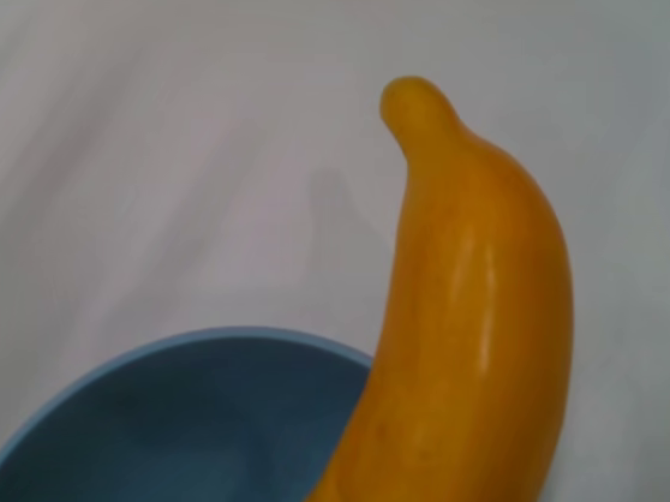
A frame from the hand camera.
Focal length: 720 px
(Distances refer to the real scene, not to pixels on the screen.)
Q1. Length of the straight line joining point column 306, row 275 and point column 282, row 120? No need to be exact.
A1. 6 cm.

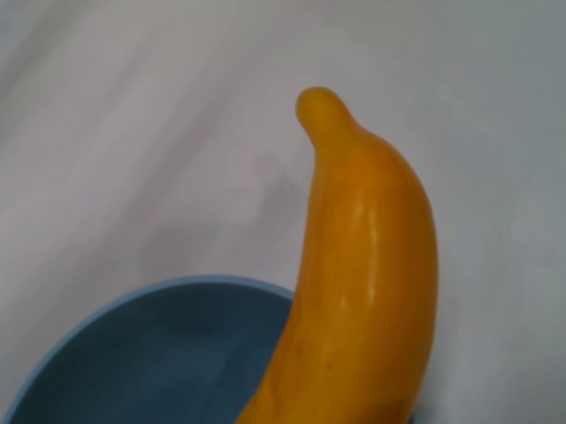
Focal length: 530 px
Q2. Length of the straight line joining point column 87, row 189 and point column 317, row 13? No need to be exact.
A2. 15 cm.

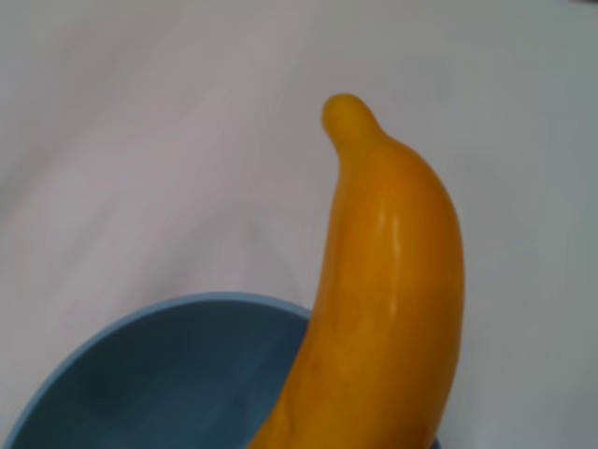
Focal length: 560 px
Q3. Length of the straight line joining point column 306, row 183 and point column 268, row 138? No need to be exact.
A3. 4 cm.

